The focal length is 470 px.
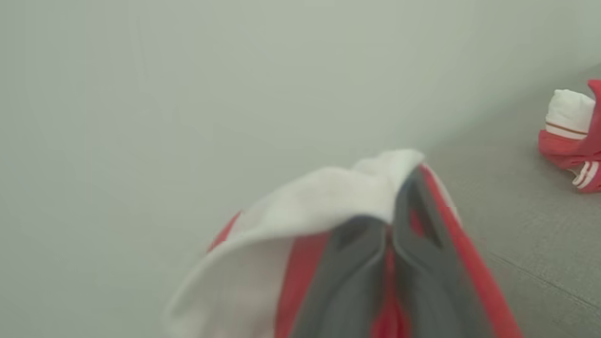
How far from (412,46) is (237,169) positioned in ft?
1.224

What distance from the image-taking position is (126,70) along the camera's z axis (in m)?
0.566

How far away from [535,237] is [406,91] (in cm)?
42.0

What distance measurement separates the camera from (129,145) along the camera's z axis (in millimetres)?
598

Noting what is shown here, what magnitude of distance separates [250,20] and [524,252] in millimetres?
444

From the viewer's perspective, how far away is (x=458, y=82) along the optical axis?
90.8 cm

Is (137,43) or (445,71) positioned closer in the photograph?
(137,43)

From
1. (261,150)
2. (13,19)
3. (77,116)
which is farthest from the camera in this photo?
(261,150)

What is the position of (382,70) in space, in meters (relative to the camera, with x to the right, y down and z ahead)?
(0.141, -0.169, 0.781)

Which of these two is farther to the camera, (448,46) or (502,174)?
(448,46)

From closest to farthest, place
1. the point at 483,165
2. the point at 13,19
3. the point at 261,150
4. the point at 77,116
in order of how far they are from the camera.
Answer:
1. the point at 13,19
2. the point at 77,116
3. the point at 483,165
4. the point at 261,150

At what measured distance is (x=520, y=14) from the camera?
0.948 m

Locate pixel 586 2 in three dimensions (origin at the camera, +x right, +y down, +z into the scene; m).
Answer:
(0.761, -0.450, 1.103)

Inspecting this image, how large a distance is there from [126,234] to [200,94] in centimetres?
19.8

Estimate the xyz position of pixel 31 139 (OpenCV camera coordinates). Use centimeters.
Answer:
(-27.5, -3.2, 54.0)

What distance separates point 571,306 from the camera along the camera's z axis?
417 mm

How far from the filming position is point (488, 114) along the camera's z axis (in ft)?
3.313

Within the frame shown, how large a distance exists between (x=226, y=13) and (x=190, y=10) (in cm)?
4.5

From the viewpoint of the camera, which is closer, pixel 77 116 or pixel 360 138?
pixel 77 116

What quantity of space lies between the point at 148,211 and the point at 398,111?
1.463 feet

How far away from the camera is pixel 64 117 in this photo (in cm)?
54.9

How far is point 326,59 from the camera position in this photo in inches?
27.86

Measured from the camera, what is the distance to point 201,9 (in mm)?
584
